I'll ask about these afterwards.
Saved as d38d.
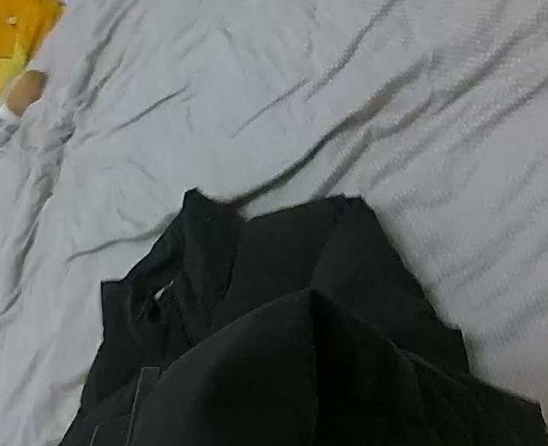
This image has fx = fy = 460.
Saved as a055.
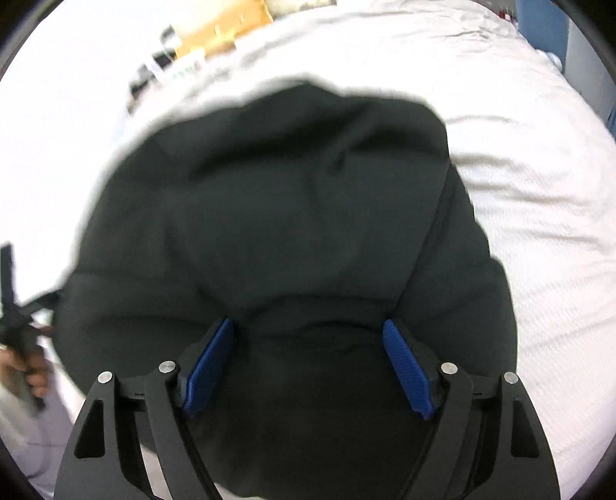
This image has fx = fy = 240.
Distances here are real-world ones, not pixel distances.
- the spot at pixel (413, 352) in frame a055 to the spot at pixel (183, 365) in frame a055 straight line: 9 cm
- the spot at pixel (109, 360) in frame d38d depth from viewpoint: 52 cm
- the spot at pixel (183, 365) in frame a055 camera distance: 7 cm
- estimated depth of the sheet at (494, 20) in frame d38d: 37 cm
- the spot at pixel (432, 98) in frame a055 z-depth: 26 cm
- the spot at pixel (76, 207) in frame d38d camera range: 76 cm
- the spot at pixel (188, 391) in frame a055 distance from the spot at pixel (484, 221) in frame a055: 26 cm
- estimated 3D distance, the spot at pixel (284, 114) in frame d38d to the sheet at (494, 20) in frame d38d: 25 cm
